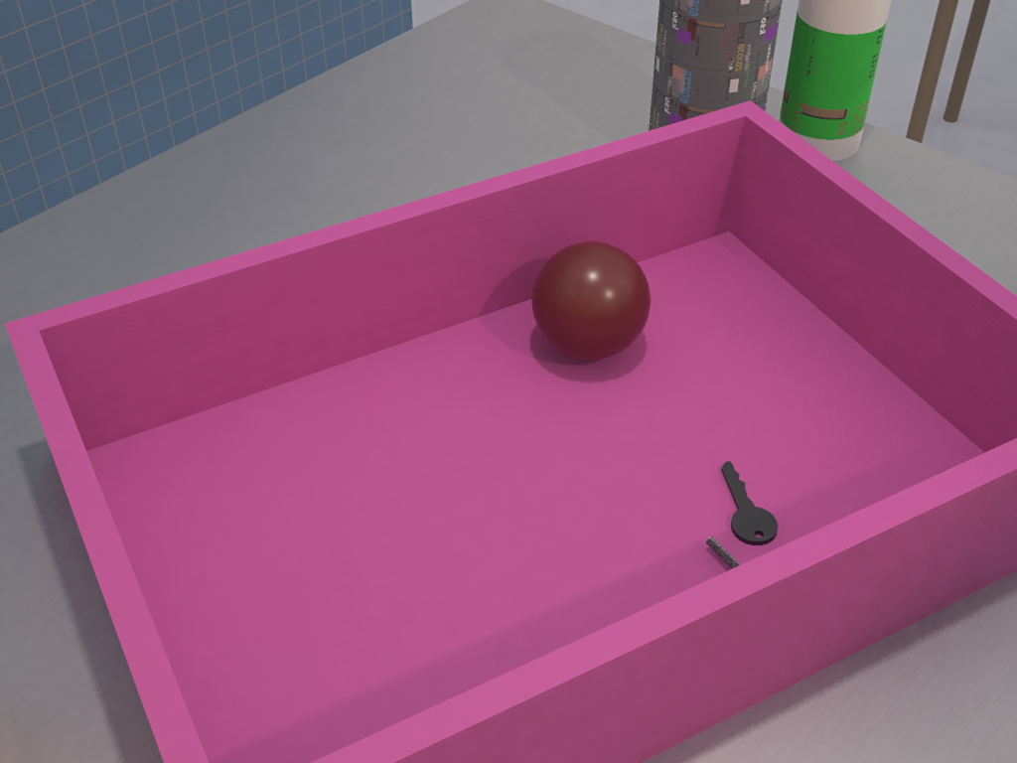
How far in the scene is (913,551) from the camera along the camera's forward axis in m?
0.44

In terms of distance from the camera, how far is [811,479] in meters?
0.54

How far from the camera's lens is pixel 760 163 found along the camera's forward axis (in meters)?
0.63

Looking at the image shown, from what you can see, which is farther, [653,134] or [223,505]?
[653,134]

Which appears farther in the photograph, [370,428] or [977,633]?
[370,428]

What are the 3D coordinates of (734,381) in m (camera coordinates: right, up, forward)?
(0.108, 0.000, 0.582)

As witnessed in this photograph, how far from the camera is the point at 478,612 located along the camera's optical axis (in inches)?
19.01

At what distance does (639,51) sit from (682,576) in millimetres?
456

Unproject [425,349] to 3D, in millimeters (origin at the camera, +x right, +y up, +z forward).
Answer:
(-41, 16, 601)

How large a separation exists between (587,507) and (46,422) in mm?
221

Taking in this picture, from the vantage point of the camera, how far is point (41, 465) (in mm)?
548

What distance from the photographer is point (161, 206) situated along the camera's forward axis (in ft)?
2.29

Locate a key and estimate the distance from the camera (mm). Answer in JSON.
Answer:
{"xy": [747, 513], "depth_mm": 517}

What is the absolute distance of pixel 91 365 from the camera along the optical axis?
523 millimetres

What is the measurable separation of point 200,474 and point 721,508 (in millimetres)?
229

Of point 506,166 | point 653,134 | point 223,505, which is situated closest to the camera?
point 223,505

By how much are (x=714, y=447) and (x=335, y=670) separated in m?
0.20

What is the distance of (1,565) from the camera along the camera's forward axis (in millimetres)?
505
